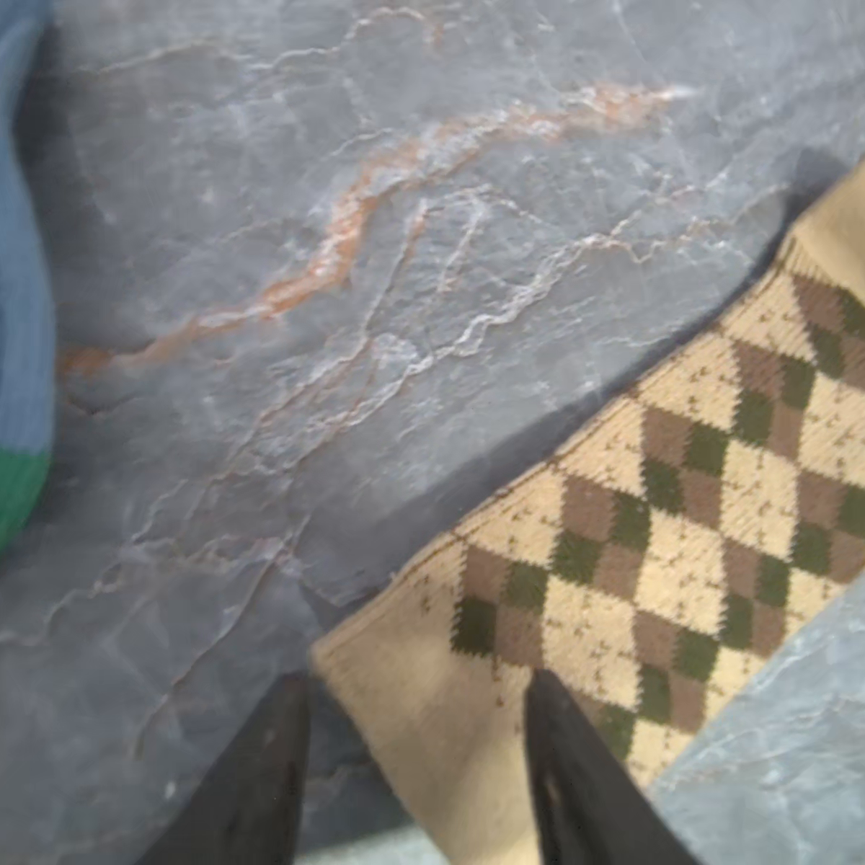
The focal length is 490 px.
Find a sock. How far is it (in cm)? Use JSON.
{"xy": [636, 571], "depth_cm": 11.3}
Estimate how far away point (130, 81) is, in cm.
9.9
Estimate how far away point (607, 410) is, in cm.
11.7
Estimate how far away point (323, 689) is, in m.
0.103
